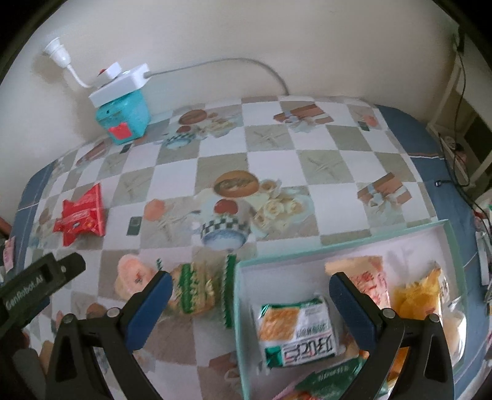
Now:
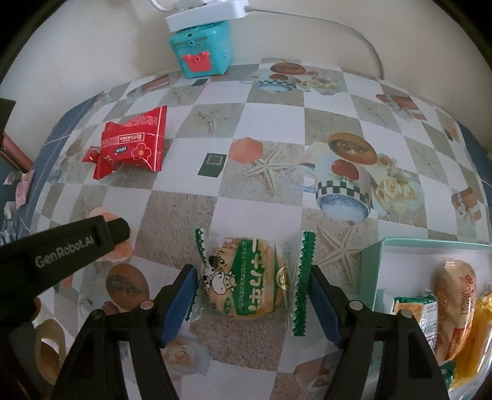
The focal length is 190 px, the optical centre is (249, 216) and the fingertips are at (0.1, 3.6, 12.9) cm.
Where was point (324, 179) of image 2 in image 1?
[208, 220]
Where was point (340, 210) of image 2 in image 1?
[220, 242]
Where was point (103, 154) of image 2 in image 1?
[66, 229]
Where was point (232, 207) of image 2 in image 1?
[148, 255]
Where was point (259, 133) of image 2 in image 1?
[163, 193]
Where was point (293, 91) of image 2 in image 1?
[192, 142]
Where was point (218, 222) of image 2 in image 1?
[141, 266]
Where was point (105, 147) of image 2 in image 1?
[66, 224]
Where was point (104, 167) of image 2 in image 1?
[68, 237]
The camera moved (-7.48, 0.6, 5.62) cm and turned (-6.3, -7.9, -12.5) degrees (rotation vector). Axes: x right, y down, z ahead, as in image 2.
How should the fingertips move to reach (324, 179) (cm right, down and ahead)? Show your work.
Match in image 1: (208, 220)
Lens distortion: too large to triangulate
Depth by eye ≈ 14.3 cm
Right of the camera ≈ 6.1 cm
Down from the camera ≈ -3.1 cm
From the fingertips = (right, down, depth) - fingertips = (6.1, -3.1, 14.3) - (0.1, 3.6, 12.9) = (6.0, -6.7, 1.4) cm
Is that point where the fingertips would close? no
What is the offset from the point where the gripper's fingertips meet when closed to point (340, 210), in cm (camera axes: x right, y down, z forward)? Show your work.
Match in image 1: (220, 242)
Lens distortion: too large to triangulate
Depth by eye ≈ 13.3 cm
Right of the camera ≈ 7.0 cm
Down from the camera ≈ -0.5 cm
From the fingertips = (right, down, depth) - fingertips = (7.0, -0.5, 13.3) - (0.1, 3.6, 12.9) = (6.9, -4.1, 0.4) cm
Is that point where the fingertips would close? no
